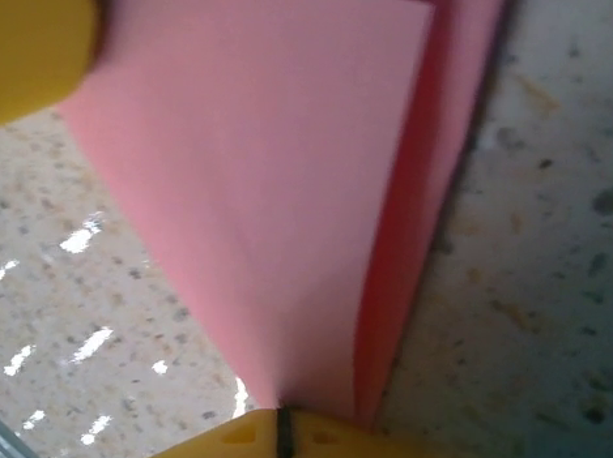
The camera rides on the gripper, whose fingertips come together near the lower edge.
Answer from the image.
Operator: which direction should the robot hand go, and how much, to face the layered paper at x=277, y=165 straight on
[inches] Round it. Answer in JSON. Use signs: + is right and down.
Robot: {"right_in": 0, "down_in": -2}
